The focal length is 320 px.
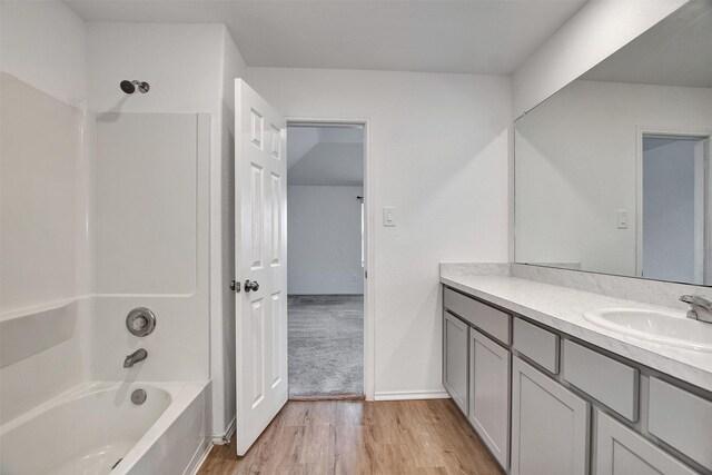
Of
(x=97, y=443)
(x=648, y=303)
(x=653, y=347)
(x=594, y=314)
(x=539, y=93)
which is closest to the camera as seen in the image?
(x=653, y=347)

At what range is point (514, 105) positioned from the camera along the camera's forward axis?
2.28 metres

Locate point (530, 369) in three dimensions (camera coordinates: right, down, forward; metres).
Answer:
(0.69, 0.53, 1.28)

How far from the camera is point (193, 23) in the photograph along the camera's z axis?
178 centimetres

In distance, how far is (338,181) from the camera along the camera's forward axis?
21.5 feet

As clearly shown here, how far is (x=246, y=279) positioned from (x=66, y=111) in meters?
1.23

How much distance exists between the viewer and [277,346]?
211 cm

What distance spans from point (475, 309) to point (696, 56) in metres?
1.34

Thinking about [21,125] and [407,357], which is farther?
[407,357]

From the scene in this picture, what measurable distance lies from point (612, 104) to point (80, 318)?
2863 millimetres

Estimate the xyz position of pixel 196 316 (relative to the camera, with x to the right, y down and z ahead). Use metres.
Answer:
(-0.88, 0.43, 1.76)

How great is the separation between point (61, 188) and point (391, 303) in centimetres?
197

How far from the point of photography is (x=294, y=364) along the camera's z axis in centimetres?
288

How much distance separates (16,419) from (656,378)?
2.28m

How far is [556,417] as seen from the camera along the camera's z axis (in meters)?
1.12

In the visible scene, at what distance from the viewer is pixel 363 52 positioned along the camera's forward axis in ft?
6.66

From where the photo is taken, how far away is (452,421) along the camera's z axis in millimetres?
1997

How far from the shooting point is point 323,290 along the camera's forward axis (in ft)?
22.5

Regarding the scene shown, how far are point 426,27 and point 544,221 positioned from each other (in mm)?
1340

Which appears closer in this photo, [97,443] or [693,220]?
[693,220]

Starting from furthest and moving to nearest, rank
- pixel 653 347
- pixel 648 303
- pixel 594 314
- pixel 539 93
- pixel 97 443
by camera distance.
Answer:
pixel 539 93
pixel 97 443
pixel 648 303
pixel 594 314
pixel 653 347

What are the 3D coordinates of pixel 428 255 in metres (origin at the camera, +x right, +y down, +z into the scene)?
(0.52, 0.13, 2.28)

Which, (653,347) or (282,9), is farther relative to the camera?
(282,9)
